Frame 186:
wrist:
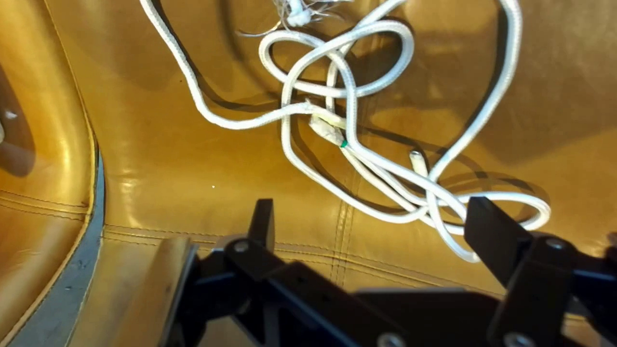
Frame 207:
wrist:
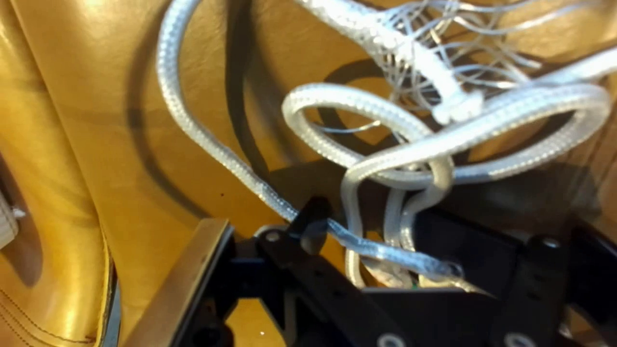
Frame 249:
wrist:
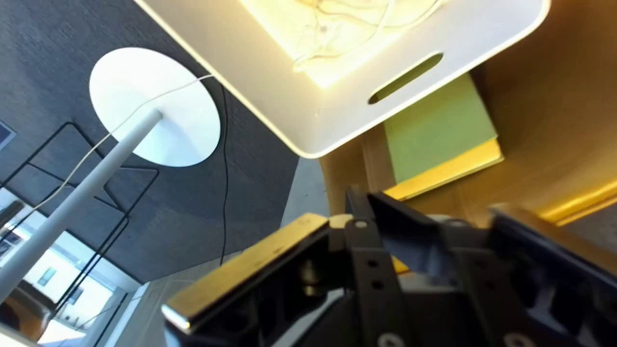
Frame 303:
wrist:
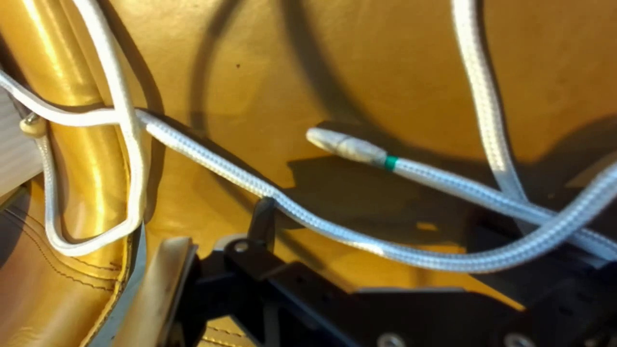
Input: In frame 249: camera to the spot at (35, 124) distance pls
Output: 1.696 meters
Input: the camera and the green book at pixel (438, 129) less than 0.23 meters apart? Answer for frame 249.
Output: no
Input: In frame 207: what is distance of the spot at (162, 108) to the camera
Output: 0.151 meters
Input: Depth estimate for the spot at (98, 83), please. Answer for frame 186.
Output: 0.259 meters
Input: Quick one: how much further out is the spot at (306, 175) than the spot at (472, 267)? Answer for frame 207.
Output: 0.021 meters
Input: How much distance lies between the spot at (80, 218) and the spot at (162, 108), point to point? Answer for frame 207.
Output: 0.105 meters
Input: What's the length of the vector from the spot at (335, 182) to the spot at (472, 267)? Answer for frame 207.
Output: 0.060 meters
